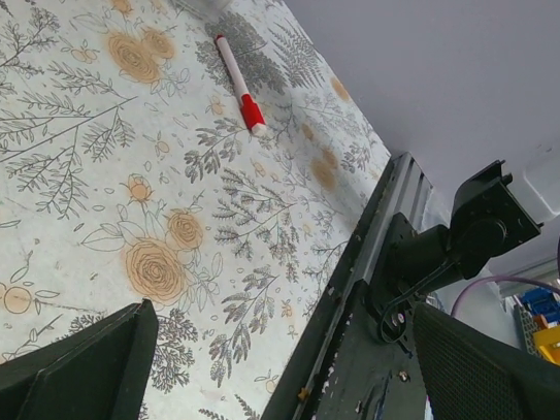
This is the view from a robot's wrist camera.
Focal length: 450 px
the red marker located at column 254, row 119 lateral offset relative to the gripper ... left 3 centimetres
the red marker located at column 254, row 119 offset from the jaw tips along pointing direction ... 27 centimetres
